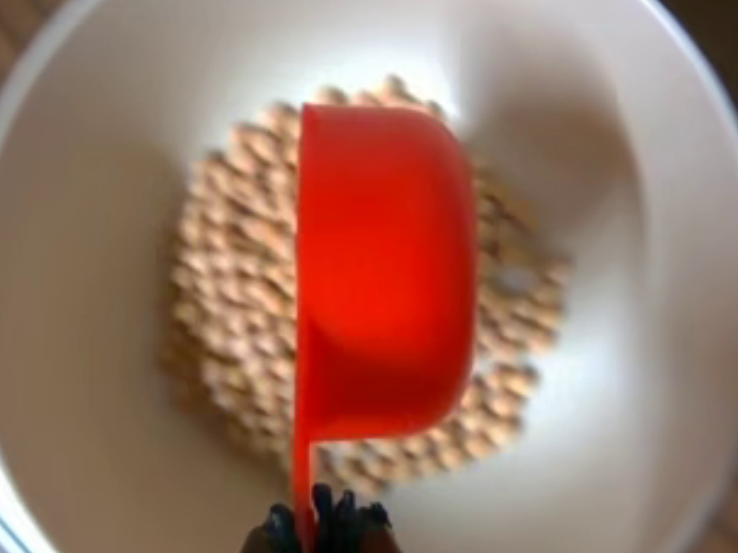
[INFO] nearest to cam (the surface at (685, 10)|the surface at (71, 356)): the surface at (71, 356)
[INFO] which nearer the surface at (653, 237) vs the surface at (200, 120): the surface at (653, 237)
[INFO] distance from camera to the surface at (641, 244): 7.4 inches
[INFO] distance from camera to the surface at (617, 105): 6.9 inches
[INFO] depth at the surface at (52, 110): 7.1 inches
